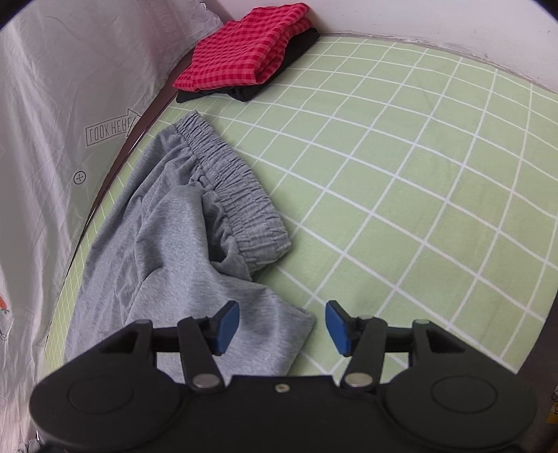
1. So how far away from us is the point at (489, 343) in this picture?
About 12.9 cm
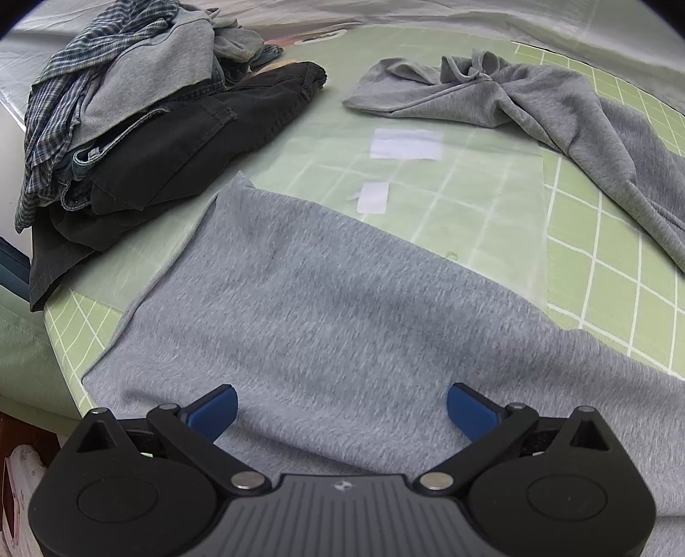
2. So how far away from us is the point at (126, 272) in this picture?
About 28.2 cm
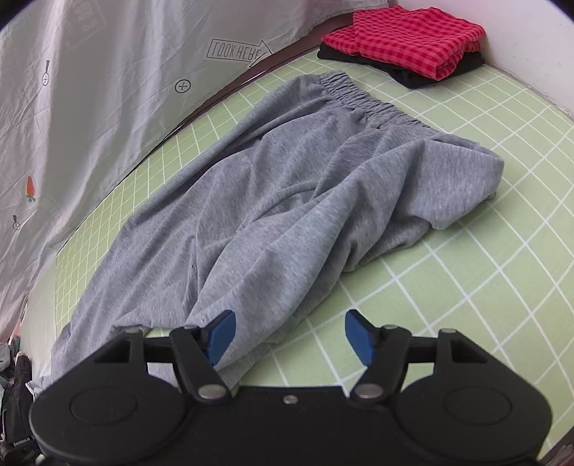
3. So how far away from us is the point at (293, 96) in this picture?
About 34.6 cm
